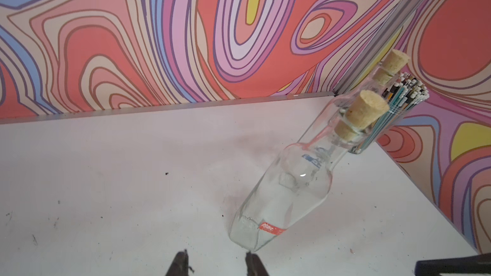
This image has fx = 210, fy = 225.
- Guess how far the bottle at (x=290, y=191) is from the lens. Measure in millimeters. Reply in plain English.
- Along the camera's viewing axis, the bottle at (x=290, y=191) is 225 millimeters out.
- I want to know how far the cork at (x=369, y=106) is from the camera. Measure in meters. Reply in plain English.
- The distance between the lens and the cork at (x=369, y=106) is 0.155 meters.
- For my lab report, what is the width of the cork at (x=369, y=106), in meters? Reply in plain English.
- The real width of the cork at (x=369, y=106) is roughly 0.019 meters.
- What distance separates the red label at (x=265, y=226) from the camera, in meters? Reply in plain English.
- From the viewpoint of this photo, the red label at (x=265, y=226) is 0.276 meters away.
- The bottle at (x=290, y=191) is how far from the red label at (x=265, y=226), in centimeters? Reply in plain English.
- The red label at (x=265, y=226) and the bottle at (x=290, y=191) sit about 7.5 centimeters from each other.
